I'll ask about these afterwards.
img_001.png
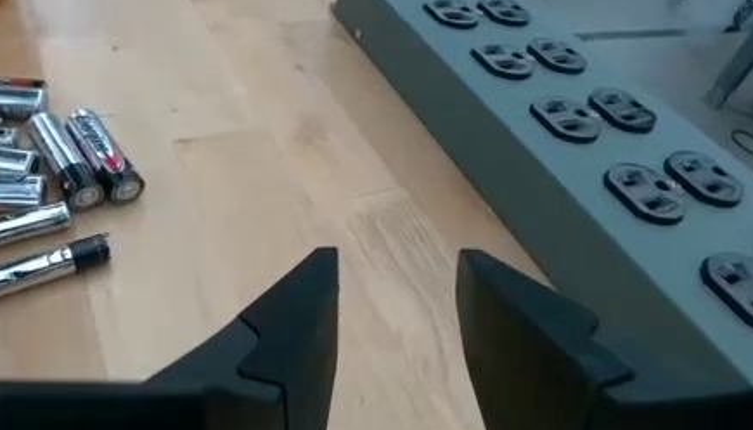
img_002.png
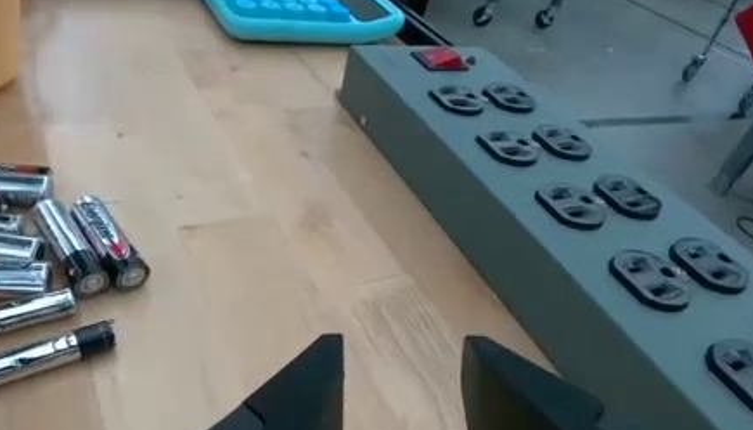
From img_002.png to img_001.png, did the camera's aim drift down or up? down
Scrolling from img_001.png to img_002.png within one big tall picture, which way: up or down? up
